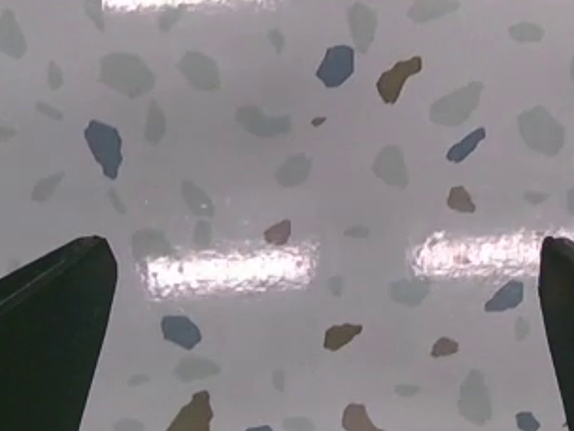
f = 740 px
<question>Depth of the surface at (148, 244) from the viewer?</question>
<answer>Roughly 27.9 centimeters.</answer>
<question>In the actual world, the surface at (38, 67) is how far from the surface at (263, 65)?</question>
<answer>Roughly 8.1 centimeters.</answer>
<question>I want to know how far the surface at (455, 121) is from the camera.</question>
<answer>Roughly 25.4 centimeters.</answer>
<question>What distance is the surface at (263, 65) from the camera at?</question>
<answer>Roughly 25.9 centimeters.</answer>
